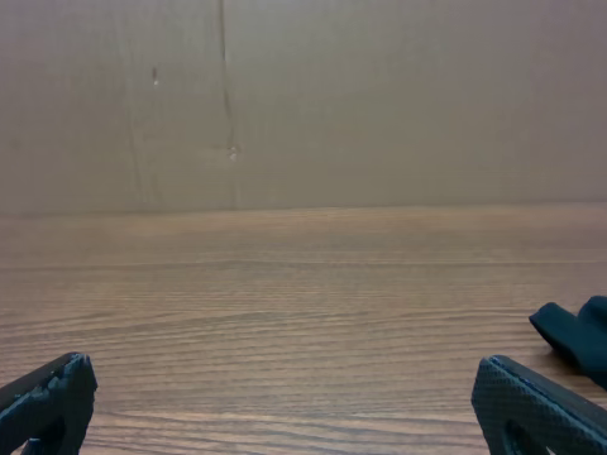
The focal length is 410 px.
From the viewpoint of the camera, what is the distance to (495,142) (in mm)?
603

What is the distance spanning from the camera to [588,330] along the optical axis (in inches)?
12.72

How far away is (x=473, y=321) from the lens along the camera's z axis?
392 mm

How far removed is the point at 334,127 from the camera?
59.3cm

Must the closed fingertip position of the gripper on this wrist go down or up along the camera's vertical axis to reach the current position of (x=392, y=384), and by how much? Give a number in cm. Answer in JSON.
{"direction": "down", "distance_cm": 8.9}

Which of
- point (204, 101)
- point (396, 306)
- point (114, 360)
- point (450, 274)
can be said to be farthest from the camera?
point (204, 101)

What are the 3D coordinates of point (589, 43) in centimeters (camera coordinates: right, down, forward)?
(37.5, -24.2, 55.2)

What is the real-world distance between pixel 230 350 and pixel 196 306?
81 millimetres

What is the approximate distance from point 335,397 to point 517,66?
501 millimetres

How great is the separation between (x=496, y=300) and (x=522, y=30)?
36.4 centimetres

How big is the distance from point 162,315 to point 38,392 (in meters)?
0.355

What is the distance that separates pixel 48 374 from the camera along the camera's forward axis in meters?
0.076

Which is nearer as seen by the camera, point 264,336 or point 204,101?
point 264,336

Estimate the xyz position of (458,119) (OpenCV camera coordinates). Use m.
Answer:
(0.219, -0.153, 0.590)

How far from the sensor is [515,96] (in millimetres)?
578

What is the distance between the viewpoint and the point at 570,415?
67mm

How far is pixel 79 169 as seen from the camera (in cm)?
61.7

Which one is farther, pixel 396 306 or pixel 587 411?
pixel 396 306

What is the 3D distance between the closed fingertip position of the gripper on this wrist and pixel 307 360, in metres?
0.267

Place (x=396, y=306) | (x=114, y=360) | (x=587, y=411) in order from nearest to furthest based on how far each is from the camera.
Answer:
1. (x=587, y=411)
2. (x=114, y=360)
3. (x=396, y=306)

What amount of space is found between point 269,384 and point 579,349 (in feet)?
0.767

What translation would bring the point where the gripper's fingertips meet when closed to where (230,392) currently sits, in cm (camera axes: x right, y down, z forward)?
(-5.3, 9.6, 22.6)

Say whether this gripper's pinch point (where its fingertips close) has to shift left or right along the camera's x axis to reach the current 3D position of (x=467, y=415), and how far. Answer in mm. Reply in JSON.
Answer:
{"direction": "right", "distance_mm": 122}

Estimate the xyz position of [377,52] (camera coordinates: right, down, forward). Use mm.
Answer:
(99, -236, 554)

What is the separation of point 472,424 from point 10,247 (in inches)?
23.61

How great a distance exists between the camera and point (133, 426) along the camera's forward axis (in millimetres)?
293
